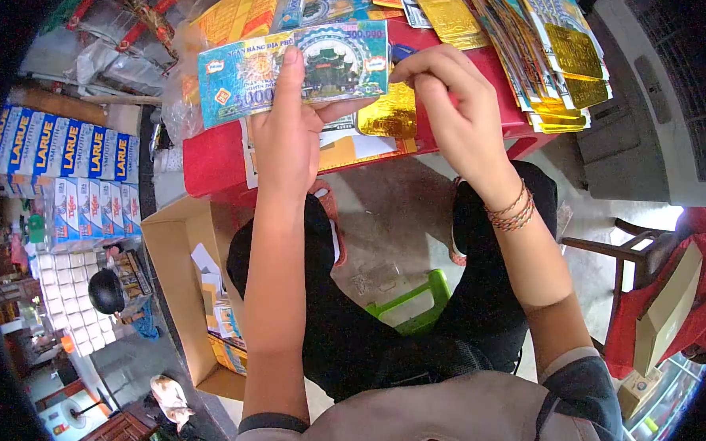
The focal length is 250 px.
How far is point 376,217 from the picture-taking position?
0.75 meters

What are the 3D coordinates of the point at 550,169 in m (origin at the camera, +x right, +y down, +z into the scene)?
(0.703, -0.186, 0.646)

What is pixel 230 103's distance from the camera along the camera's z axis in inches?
5.79

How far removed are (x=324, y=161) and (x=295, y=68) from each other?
0.13 metres

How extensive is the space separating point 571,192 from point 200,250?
148.7 centimetres

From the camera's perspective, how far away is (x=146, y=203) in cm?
82.6

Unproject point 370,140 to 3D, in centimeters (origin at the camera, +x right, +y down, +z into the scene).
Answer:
(1.8, -8.6, 25.2)

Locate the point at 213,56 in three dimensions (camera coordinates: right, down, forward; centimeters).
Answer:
(-10.5, -12.3, 12.9)

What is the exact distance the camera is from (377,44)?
143 mm

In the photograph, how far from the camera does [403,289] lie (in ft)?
2.46

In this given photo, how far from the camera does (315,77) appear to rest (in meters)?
0.16

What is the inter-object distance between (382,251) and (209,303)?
732 millimetres

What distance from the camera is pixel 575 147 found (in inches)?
22.93

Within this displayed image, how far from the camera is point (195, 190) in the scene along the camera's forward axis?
0.31m

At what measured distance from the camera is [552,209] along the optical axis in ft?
0.87
